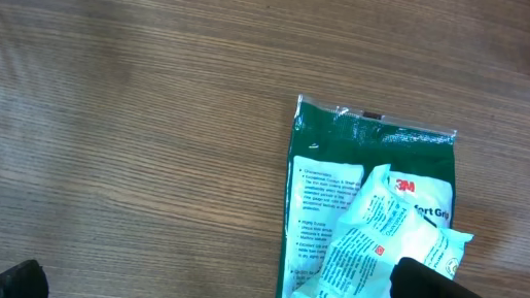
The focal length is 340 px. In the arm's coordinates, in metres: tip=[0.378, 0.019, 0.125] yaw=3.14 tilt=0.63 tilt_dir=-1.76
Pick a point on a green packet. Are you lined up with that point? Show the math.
Green packet: pixel (347, 139)
Where the gripper would land if it went straight down: (193, 241)
Error right in the picture: about 0.111 m
Error up in the picture: about 0.073 m
Picture right, in the arm's axes = (cos(yaw), sin(yaw)) = (cos(3.14), sin(3.14)) = (-1.000, 0.002)
Picture up, in the arm's axes = (-sin(yaw), cos(yaw)) = (-0.002, -1.000)
Move = error right * picture right + error up * picture up = 0.111 * (-1.000, 0.002) + 0.073 * (-0.002, -1.000) = (-0.111, -0.073) m
Goal = tip + move = (0.378, 0.019) + (-0.111, -0.073) = (0.267, -0.054) m
Length of the move = sqrt((-0.111)^2 + (-0.073)^2) = 0.133 m
Lined up (within 0.02 m)? 0.133 >= 0.02, so no
